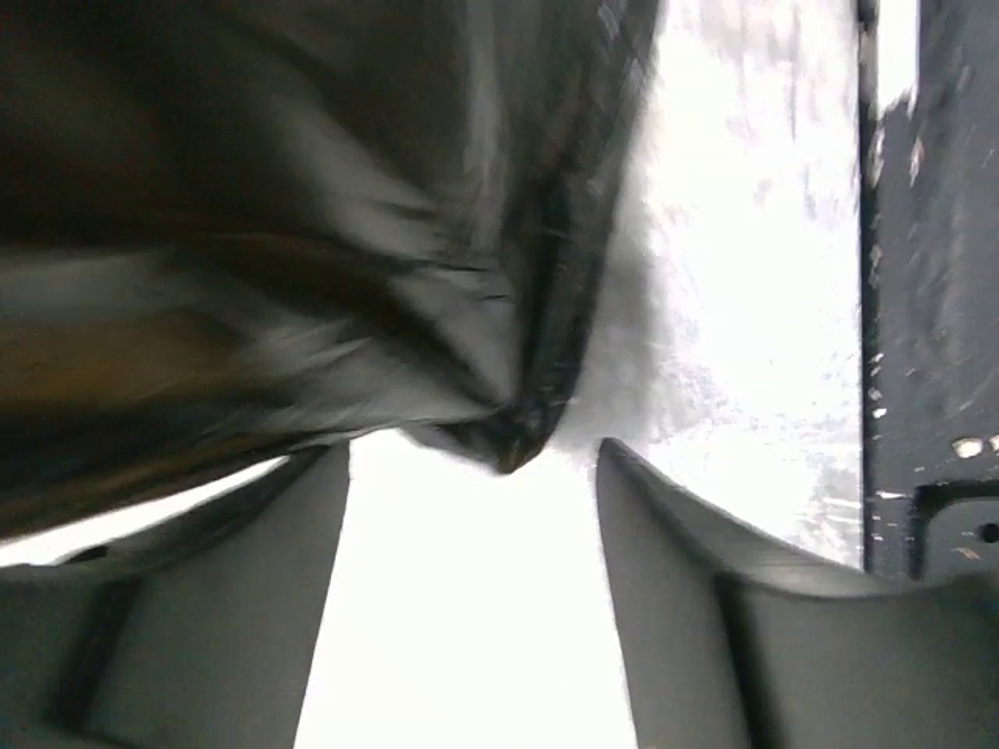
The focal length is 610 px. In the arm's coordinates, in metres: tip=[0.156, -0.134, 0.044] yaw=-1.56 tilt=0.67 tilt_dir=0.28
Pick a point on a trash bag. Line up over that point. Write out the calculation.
Trash bag: at (300, 225)
Going straight down, the gripper lands at: (506, 406)
Error right in the image ≈ -0.063 m
Error up in the image ≈ 0.054 m
Image right, in the arm's axes = (cos(yaw), sin(yaw)) = (cos(-1.56), sin(-1.56)) = (0.011, -1.000)
Image up, in the arm's axes = (-sin(yaw), cos(yaw)) = (1.000, 0.011)
Move = error right · image right + error up · image up = -0.063 · (0.011, -1.000) + 0.054 · (1.000, 0.011) = (0.053, 0.064) m
Target = tip + move = (0.156, -0.134) + (0.053, 0.064) = (0.209, -0.070) m
Distance to move = √(0.053² + 0.064²) = 0.083 m
Lined up already (within 0.02 m)? 0.083 ≥ 0.02, so no
